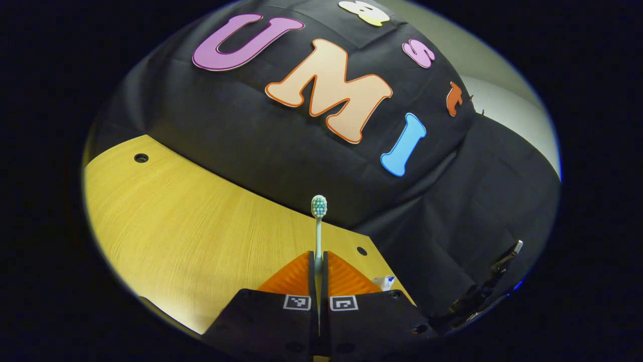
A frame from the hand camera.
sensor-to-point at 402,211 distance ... 78.7 cm
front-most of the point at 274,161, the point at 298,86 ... the point at 298,86
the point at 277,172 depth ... 50.9 cm
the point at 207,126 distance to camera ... 35.9 cm
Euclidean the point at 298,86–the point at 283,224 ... 47.6 cm
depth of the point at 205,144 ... 38.6 cm
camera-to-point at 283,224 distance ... 47.2 cm
